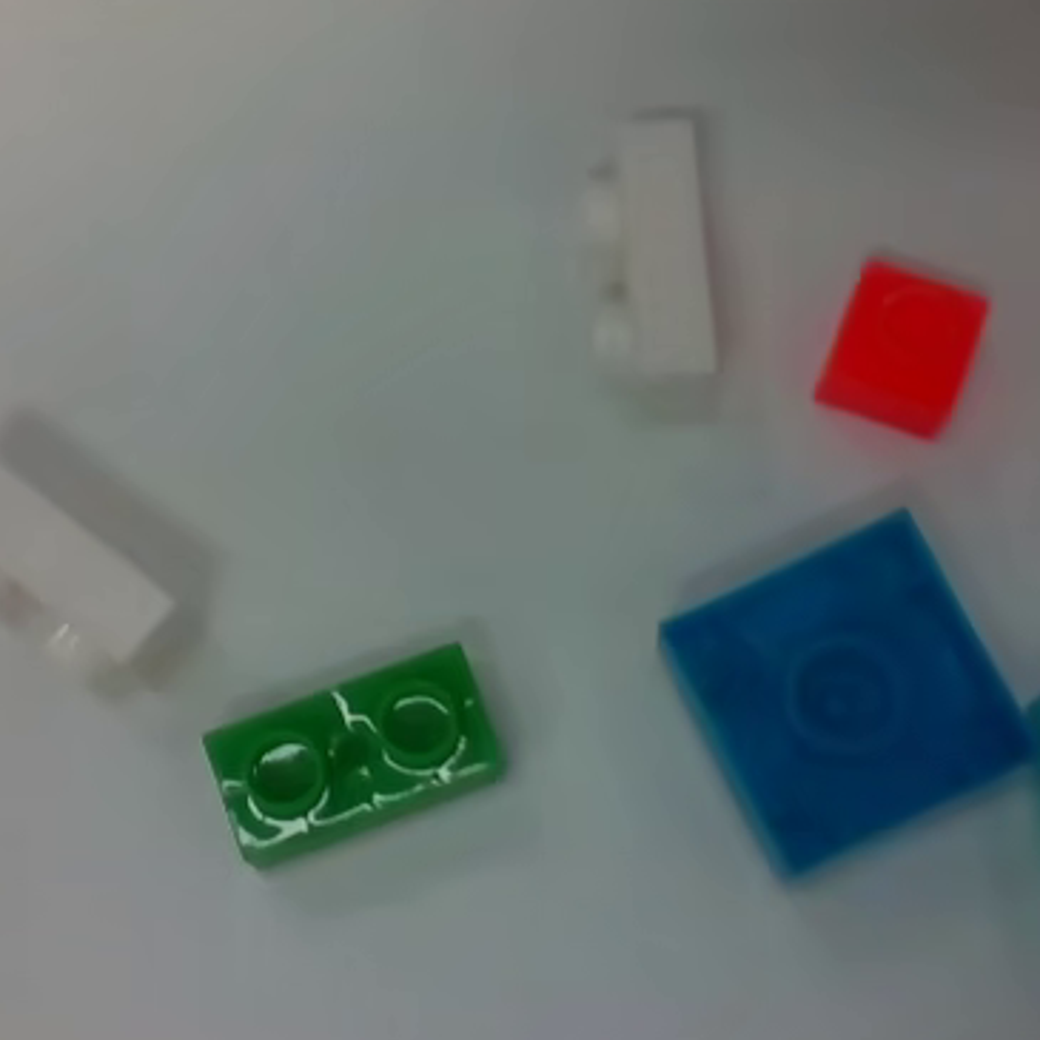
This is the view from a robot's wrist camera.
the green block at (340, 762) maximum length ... 3.1 cm
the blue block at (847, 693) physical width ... 3.3 cm
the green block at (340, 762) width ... 1.6 cm
